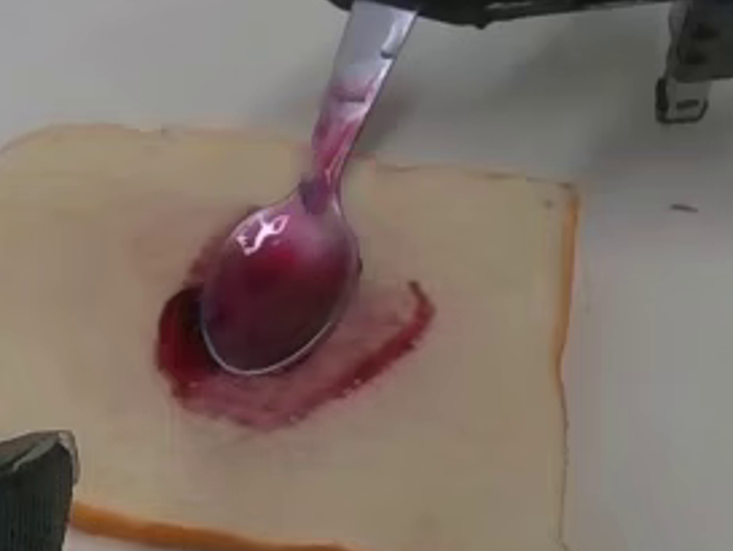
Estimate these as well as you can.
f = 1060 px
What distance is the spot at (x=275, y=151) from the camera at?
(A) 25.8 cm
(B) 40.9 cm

A

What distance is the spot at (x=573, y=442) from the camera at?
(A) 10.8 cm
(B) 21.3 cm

B

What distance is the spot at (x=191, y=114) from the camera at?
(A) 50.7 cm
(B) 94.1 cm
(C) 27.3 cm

C

